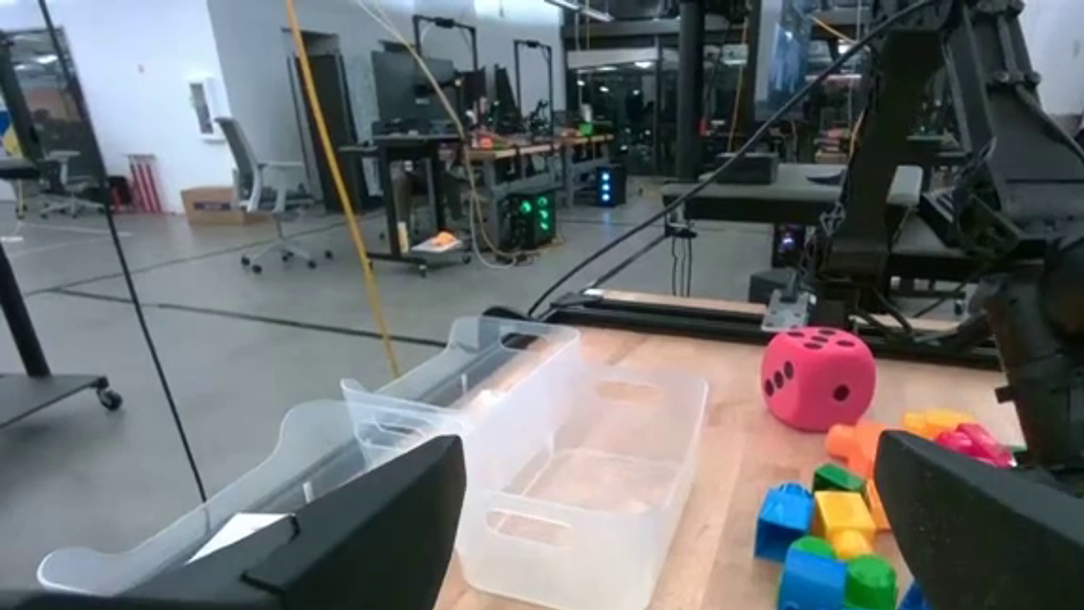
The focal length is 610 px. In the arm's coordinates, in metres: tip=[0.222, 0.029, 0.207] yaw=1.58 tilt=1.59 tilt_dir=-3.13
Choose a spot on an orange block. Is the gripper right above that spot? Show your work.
Orange block: at (850, 444)
Spot straight below the gripper: below the image
Gap right in the image ≈ 0.183 m
Gap up in the image ≈ 0.342 m
Image right, in the arm's axes = (cos(yaw), sin(yaw)) = (cos(1.58), sin(1.58)) = (-0.009, 1.000)
Image up, in the arm's axes = (-sin(yaw), cos(yaw)) = (-1.000, -0.009)
Move = gap right · image right + gap up · image up = 0.183 · (-0.009, 1.000) + 0.342 · (-1.000, -0.009) = (-0.344, 0.180) m
New position = tip + move = (0.222, 0.029) + (-0.344, 0.180) = (-0.122, 0.209) m
Distance to move = √((-0.344)² + 0.180²) = 0.388 m
Lined up (within 0.02 m)? 0.388 ≥ 0.02, so no
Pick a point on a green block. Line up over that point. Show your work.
Green block: at (871, 588)
Spot straight below the gripper: below the image
Gap right in the image ≈ 0.135 m
Gap up in the image ≈ 0.176 m
Image right, in the arm's axes = (cos(yaw), sin(yaw)) = (cos(1.58), sin(1.58)) = (-0.009, 1.000)
Image up, in the arm's axes = (-sin(yaw), cos(yaw)) = (-1.000, -0.009)
Move = gap right · image right + gap up · image up = 0.135 · (-0.009, 1.000) + 0.176 · (-1.000, -0.009) = (-0.177, 0.133) m
New position = tip + move = (0.222, 0.029) + (-0.177, 0.133) = (0.045, 0.162) m
Distance to move = √((-0.177)² + 0.133²) = 0.221 m
Already lined up (within 0.02 m)? 0.221 ≥ 0.02, so no
